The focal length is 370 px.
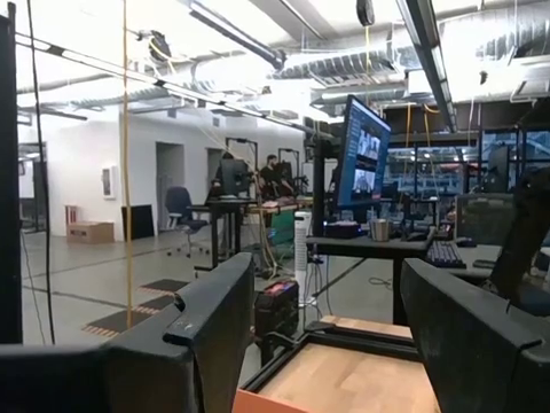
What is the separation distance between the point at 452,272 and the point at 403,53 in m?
3.80

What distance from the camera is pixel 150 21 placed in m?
4.39

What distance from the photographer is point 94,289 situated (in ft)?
13.87

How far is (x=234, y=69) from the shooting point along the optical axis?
5.05 metres

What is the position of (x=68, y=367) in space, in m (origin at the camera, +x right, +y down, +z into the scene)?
(-0.019, 0.015, 0.036)

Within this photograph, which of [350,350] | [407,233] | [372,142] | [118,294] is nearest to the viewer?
[350,350]

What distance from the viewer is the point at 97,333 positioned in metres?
3.07

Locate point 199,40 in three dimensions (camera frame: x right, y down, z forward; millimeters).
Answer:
(-934, -2083, 4759)

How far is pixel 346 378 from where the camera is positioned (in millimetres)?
688

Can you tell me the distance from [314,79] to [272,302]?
143.96 inches

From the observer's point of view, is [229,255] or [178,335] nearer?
[178,335]

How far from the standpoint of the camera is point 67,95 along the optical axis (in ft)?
19.09

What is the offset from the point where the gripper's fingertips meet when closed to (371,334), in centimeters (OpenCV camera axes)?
(20.8, 27.7, 73.8)

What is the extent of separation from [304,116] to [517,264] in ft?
18.02

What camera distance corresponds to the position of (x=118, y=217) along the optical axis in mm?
6174

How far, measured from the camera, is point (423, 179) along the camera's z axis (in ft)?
17.11

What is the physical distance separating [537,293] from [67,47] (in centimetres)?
525.1

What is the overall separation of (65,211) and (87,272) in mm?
1700

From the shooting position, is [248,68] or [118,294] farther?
[248,68]

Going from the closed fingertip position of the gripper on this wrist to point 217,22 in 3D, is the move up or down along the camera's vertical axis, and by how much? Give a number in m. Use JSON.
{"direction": "up", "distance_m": 1.913}

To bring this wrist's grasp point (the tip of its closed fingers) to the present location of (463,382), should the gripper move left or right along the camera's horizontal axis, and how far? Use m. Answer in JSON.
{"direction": "right", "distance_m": 0.020}

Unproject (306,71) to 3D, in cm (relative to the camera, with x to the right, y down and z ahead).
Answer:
(41.8, -175.1, 482.5)

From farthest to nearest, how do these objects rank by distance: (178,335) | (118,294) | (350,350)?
(118,294)
(350,350)
(178,335)

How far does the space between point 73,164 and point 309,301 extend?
477.8 centimetres

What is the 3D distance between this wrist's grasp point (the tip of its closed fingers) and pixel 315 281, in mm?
3701

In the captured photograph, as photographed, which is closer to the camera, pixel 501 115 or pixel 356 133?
pixel 356 133

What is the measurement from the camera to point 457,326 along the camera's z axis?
0.07 meters
